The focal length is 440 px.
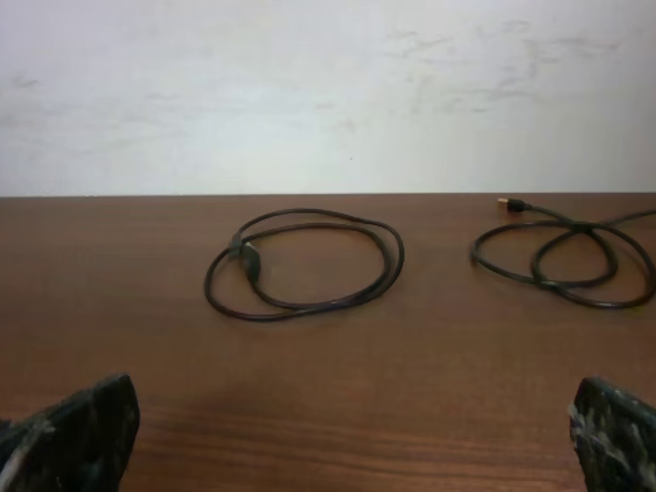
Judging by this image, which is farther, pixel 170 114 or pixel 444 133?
pixel 170 114

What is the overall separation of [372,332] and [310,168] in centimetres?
31.6

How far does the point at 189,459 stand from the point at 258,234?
30.2 centimetres

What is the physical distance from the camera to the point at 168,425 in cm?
31.1

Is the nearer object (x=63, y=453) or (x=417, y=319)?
(x=63, y=453)

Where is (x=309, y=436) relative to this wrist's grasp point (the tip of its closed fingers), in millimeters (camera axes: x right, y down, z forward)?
(-17, 91, 197)

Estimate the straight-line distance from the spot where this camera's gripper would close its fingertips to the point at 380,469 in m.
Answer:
0.200

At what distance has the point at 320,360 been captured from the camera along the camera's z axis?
0.352m

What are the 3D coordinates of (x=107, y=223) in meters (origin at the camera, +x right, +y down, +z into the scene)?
(-0.300, -0.031, 0.623)

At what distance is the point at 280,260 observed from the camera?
19.39 inches

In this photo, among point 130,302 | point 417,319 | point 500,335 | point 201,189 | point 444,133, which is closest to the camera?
point 500,335

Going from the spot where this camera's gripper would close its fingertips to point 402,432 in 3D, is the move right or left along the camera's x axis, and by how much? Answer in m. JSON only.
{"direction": "right", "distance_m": 0.043}

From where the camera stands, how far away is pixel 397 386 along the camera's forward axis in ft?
1.054

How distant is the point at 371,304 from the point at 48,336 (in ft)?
0.962

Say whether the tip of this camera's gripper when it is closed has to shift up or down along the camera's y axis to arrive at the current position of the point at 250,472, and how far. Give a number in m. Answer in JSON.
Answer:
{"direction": "down", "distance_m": 0.104}

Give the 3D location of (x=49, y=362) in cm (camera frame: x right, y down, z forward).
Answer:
(-23.1, 9.7, 38.2)

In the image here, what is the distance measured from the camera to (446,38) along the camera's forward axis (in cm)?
51.4

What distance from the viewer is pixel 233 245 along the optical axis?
1.691ft

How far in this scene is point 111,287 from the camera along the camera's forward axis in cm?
47.7

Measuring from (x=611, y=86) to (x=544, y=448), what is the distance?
1.457ft

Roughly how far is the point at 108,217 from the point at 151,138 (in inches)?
4.98

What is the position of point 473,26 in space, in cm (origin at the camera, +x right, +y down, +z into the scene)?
(16.9, -25.5, 50.2)

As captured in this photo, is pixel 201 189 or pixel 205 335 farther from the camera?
pixel 201 189

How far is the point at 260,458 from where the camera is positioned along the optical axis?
28.2 centimetres

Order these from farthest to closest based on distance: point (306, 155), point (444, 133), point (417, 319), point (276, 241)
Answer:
1. point (306, 155)
2. point (444, 133)
3. point (276, 241)
4. point (417, 319)

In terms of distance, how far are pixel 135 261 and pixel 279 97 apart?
271 millimetres

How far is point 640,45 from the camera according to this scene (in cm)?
47.6
